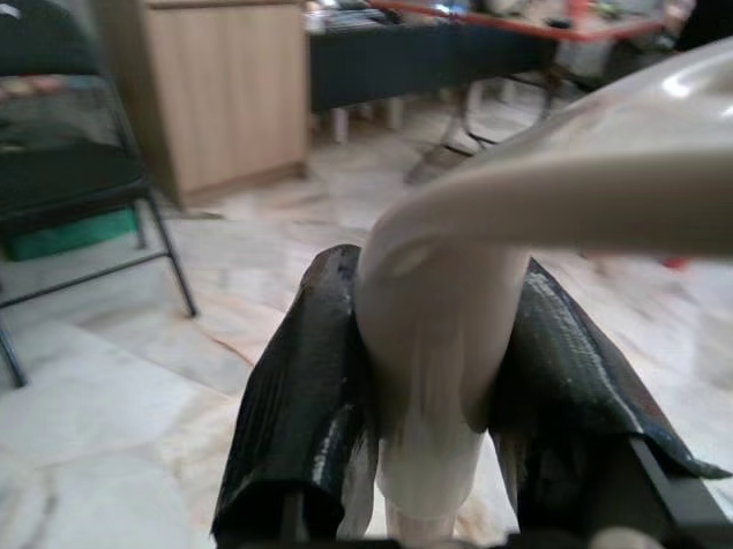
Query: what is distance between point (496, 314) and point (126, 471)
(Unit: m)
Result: My estimate is 1.009 m.
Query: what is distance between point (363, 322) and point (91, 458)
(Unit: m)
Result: My estimate is 1.041 m.
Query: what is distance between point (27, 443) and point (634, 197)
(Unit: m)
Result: My estimate is 1.153 m.
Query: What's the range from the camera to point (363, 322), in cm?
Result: 6.4 cm, roughly.
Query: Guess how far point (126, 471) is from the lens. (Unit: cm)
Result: Somewhere near 87.8 cm.
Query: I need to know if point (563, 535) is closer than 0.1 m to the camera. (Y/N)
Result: Y
